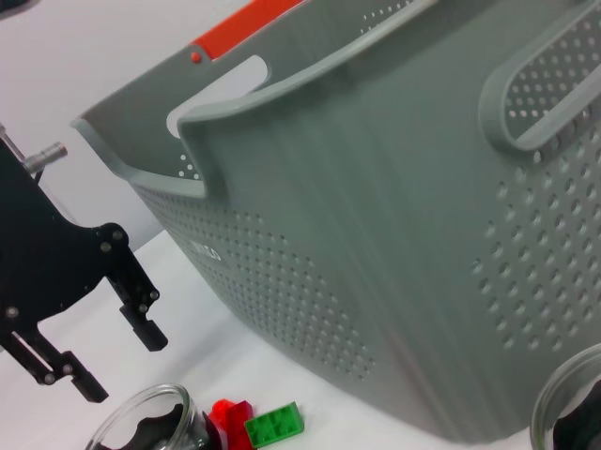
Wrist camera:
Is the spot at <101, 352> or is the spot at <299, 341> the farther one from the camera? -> spot at <101, 352>
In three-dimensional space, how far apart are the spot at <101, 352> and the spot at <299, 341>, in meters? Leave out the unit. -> 0.30
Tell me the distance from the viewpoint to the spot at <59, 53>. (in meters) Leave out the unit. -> 0.67
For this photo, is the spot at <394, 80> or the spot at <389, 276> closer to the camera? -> spot at <394, 80>
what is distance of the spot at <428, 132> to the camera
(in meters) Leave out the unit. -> 0.19
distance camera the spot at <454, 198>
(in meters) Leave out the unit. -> 0.20
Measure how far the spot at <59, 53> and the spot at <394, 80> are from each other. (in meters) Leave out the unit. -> 0.61
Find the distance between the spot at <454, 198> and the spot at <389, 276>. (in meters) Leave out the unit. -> 0.04
